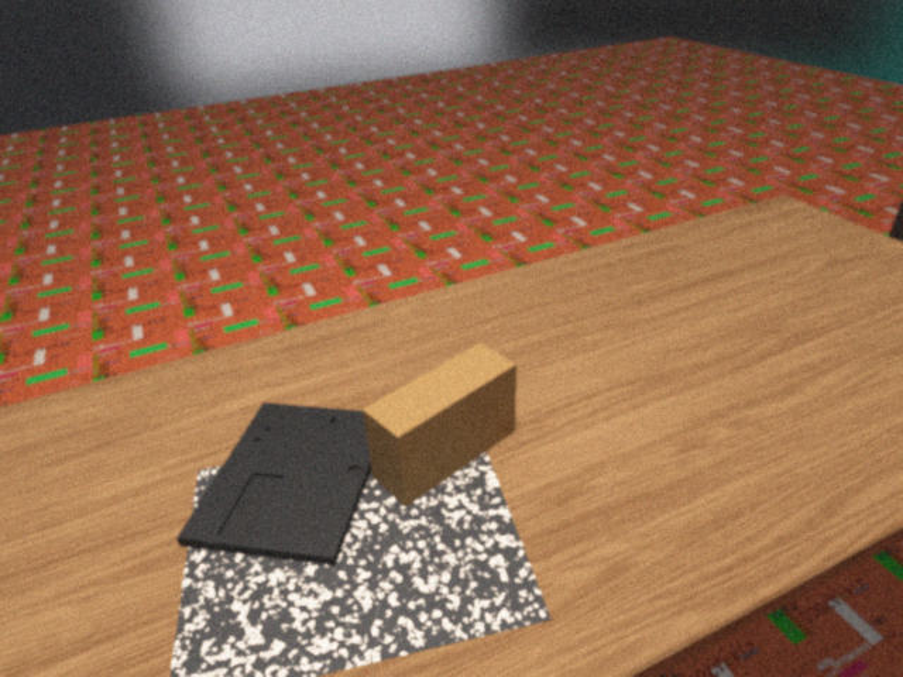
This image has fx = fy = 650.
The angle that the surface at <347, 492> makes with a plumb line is 90 deg.
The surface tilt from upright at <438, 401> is 89 deg.
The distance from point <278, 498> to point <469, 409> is 8.4 inches.
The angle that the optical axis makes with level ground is 34 deg.
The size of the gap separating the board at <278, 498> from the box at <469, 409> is 0.2 inches.
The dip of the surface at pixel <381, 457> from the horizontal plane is 90 deg.
